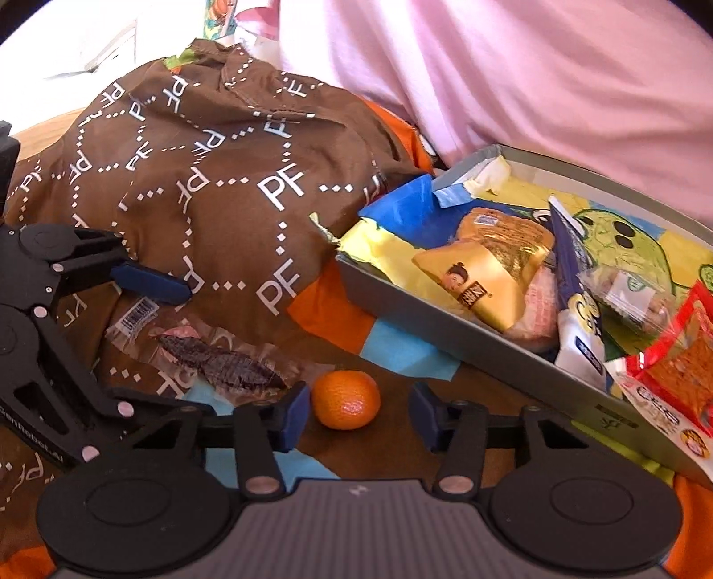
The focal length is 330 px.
(1) What's the depth of the point at 514,267 in this frame in inches? Tell me briefly.
Solution: 6.6 inches from the camera.
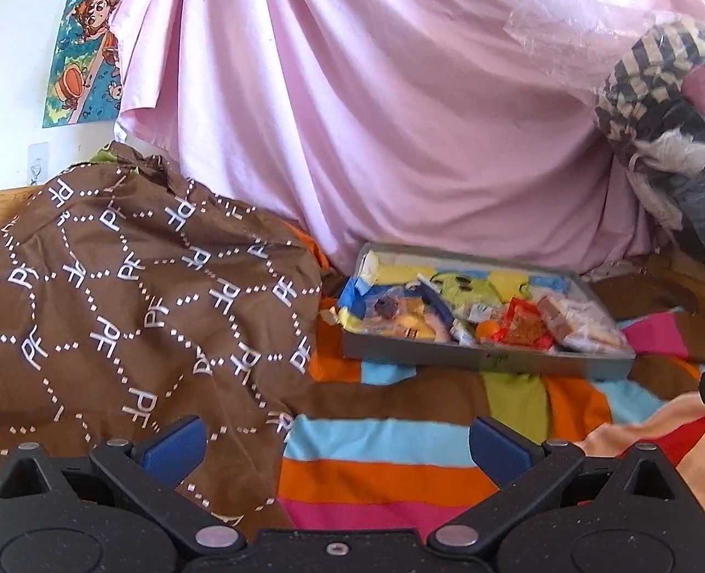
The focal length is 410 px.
(2) What's the depth of the point at 448,293 in this frame in inches? Tell me briefly.
Solution: 22.9 inches from the camera.
